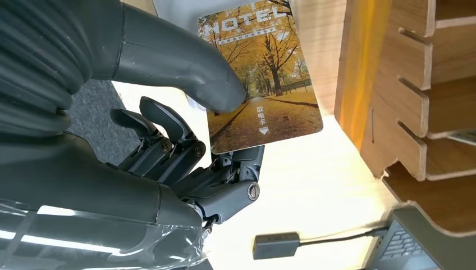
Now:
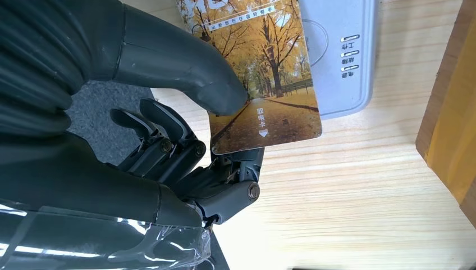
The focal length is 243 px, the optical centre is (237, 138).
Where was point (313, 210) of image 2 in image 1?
[265, 180]
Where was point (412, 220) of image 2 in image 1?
[342, 178]
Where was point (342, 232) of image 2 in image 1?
[291, 197]
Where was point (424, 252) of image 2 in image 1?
[355, 204]
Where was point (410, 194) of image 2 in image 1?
[337, 156]
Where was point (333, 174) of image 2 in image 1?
[277, 147]
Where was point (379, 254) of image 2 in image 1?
[323, 211]
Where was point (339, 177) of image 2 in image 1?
[282, 149]
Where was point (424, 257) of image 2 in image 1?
[356, 208]
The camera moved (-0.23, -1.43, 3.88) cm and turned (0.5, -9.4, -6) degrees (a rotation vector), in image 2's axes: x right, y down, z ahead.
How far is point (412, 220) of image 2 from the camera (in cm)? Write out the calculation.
Same point in image 1: (342, 178)
Lens distortion: small
Corrected for the turn = (342, 178) rotated by (-0.5, 9.4, 6) degrees = (388, 198)
Disparity in x = 388 - 412 = -24 px
Pixels from centre = 388 - 237 = 151 px
Depth = (focal length * move right - pixels from centre * move ahead) / disparity = (243 * (-0.23) - 151 * 3.88) / (-24) = (-55.89 - 585.88) / (-24) = -641.77 / (-24) = 26.7 cm
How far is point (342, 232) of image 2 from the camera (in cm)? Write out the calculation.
Same point in image 1: (291, 197)
Lens distortion: small
Corrected for the turn = (291, 197) rotated by (-0.5, 9.4, 6) degrees = (328, 210)
Disparity in y = 210 - 232 = -22 px
Pixels from centre = 210 - 138 = 72 px
Depth = (focal length * move down - pixels from centre * move ahead) / disparity = (243 * (-1.43) - 72 * 3.88) / (-22) = (-347.49 - 279.36) / (-22) = -626.85 / (-22) = 28.5 cm
